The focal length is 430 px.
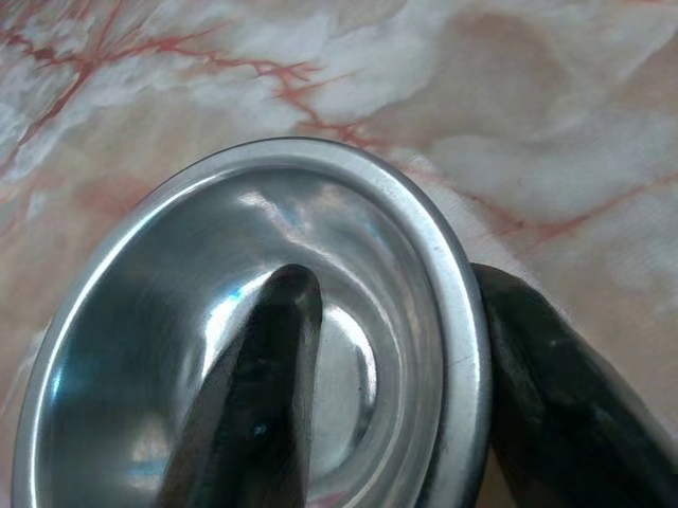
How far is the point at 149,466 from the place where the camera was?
122 mm

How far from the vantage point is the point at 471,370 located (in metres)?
0.068

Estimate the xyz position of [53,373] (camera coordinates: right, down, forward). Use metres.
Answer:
(-0.079, 0.034, 0.118)

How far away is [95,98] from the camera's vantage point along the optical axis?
0.907 ft

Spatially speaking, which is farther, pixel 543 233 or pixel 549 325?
pixel 543 233

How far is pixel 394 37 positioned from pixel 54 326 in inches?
6.55

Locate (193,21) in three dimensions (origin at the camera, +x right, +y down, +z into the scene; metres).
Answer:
(-0.091, -0.144, 0.266)

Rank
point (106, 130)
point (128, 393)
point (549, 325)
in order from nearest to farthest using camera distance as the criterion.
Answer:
point (549, 325) < point (128, 393) < point (106, 130)

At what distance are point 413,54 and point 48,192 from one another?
0.718 feet

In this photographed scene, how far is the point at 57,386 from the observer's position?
0.117m

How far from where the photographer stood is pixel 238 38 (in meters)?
0.234

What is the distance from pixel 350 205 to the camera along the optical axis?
108mm

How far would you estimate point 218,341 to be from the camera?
0.140m

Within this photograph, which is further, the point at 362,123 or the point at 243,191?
the point at 362,123

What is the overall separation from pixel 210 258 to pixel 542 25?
0.470 ft

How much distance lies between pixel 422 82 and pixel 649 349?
0.117 metres

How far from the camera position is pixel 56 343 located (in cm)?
12.1

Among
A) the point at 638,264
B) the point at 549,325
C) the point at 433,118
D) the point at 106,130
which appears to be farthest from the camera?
the point at 106,130

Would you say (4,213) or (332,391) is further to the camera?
(4,213)

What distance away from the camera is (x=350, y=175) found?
0.331ft

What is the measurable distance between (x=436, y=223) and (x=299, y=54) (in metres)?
0.154

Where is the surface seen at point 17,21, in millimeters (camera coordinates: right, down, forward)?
(-316, -227, 420)

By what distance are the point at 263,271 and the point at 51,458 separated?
2.92 inches
